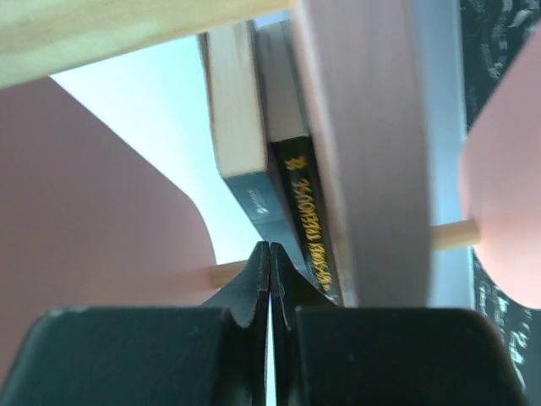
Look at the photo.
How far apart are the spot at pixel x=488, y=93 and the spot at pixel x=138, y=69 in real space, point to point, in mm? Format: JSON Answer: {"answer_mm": 460}
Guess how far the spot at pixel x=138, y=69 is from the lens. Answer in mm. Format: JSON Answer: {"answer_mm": 490}
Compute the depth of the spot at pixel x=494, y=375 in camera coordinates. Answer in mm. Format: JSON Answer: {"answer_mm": 30}
